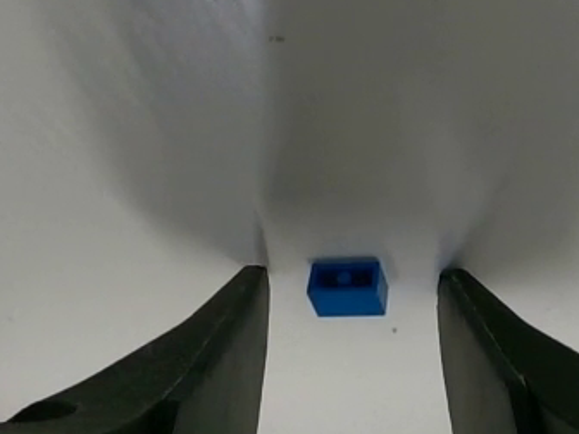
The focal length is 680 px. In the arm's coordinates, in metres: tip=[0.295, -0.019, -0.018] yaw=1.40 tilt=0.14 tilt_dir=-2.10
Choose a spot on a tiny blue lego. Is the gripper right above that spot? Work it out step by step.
Tiny blue lego: at (345, 286)
Where the gripper would land: (351, 280)
Error right in the image ≈ -0.002 m
Error up in the image ≈ 0.004 m
Image right, in the arm's axes = (cos(yaw), sin(yaw)) = (cos(1.40), sin(1.40)) = (0.170, 0.985)
Image up, in the arm's axes = (-sin(yaw), cos(yaw)) = (-0.985, 0.170)
Move = error right × image right + error up × image up = -0.002 × (0.170, 0.985) + 0.004 × (-0.985, 0.170) = (-0.004, -0.001) m
Target = tip + move = (0.295, -0.019) + (-0.004, -0.001) = (0.291, -0.020) m
Distance to move = √((-0.004)² + (-0.001)²) = 0.004 m
Lined up (within 0.02 m)? 0.004 < 0.02, so yes
